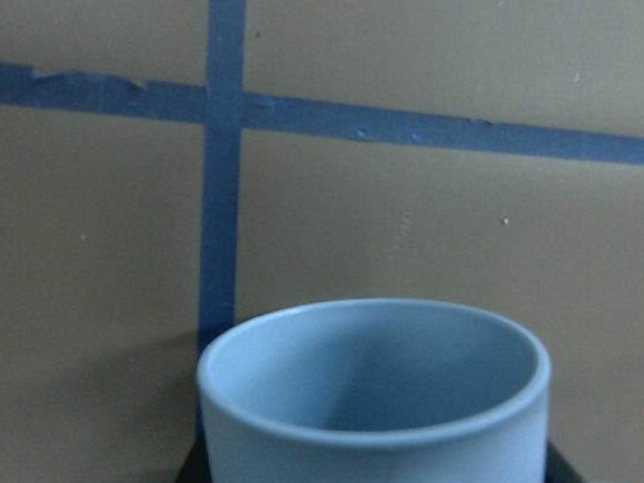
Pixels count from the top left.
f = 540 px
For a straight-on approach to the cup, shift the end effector 0.4 cm to the right and 1.0 cm up.
